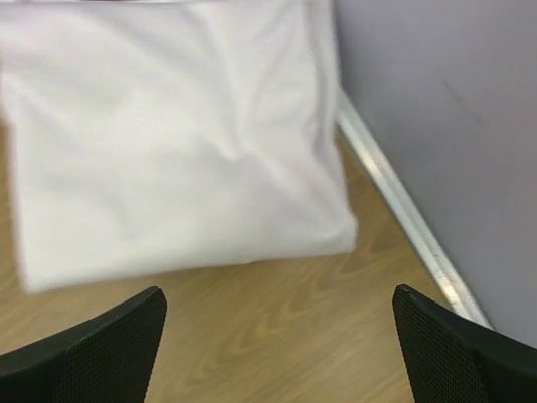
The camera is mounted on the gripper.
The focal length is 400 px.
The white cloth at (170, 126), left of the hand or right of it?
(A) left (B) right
(A) left
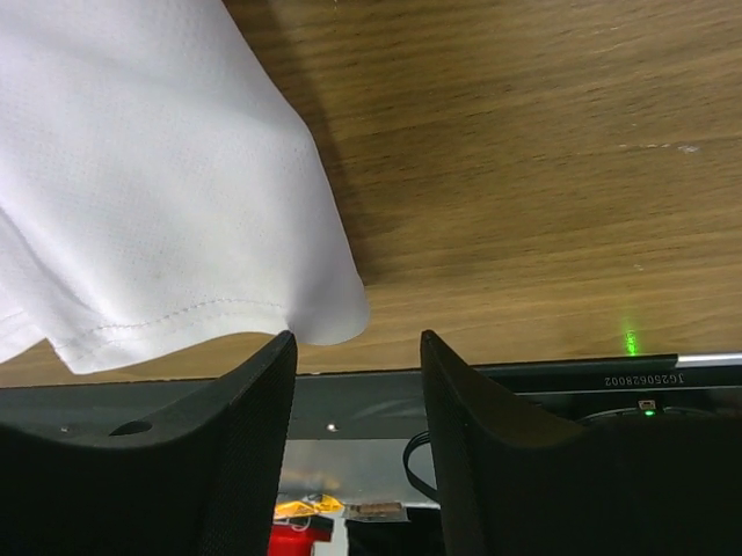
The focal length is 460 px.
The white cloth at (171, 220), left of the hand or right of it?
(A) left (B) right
(A) left
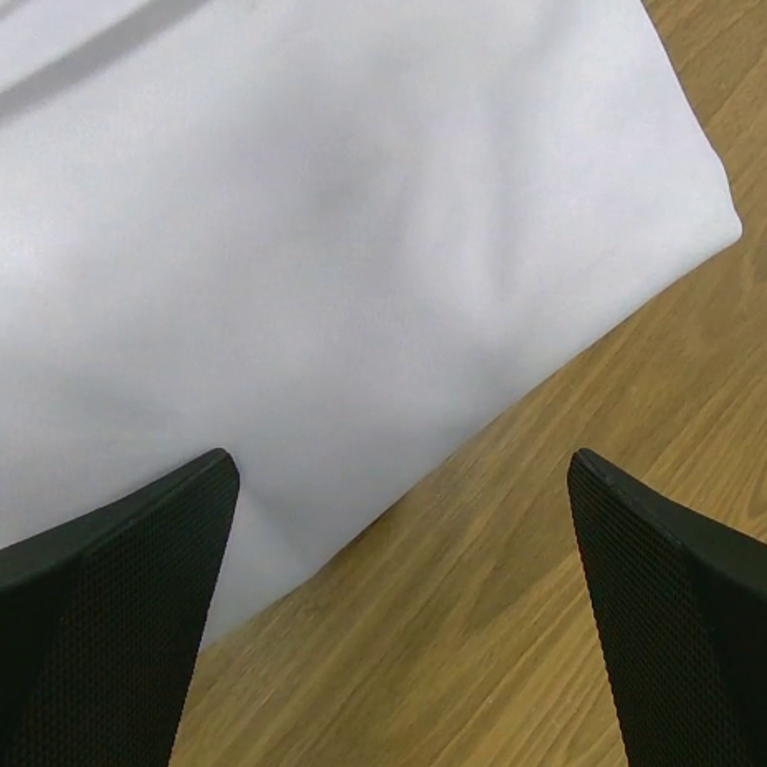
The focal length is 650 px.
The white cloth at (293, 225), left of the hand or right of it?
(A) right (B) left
(B) left
